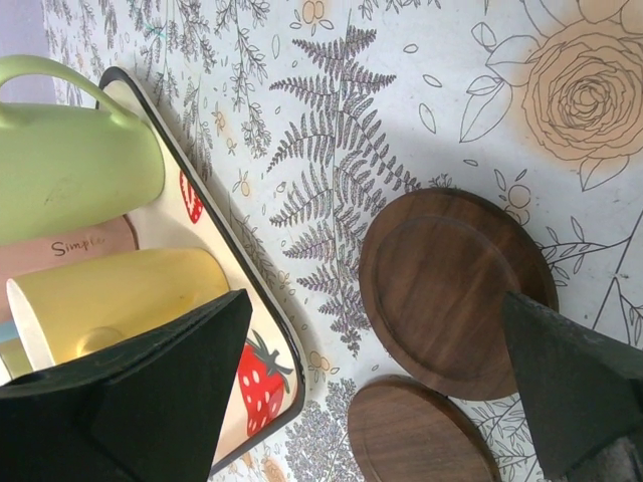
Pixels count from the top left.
Q1. How far would my fingertips travel in a straight line to get to the dark brown coaster at (x=451, y=255)?
A1. 3.8 centimeters

Q2. From the camera, how far is the yellow cup at (x=86, y=303)?
A2. 22.1 centimeters

Q3. Is the yellow cup at (x=86, y=303) on the gripper's right or left side?
A3. Left

